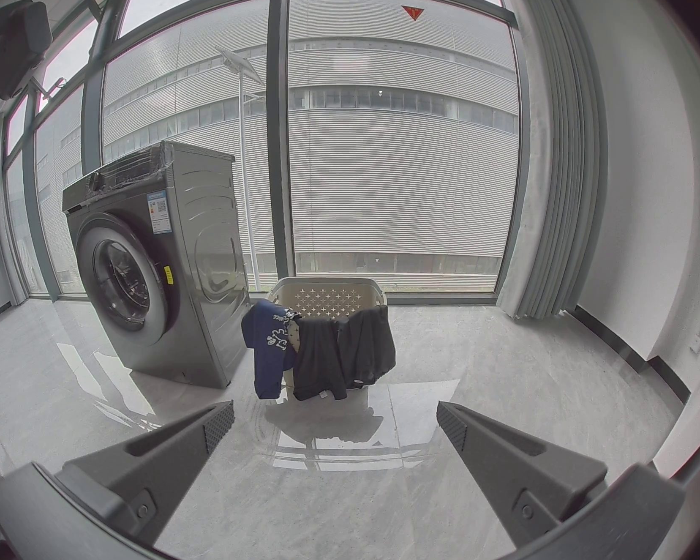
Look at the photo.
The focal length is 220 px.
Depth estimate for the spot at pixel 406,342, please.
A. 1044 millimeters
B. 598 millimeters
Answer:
A
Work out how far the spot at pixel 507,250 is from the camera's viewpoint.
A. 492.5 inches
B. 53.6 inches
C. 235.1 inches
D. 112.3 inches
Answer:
B
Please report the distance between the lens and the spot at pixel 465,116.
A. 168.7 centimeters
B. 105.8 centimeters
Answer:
B
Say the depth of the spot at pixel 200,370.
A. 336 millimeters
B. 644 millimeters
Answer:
B
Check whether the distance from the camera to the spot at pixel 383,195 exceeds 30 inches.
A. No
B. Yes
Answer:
B
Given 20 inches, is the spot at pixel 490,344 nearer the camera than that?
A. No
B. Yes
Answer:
A
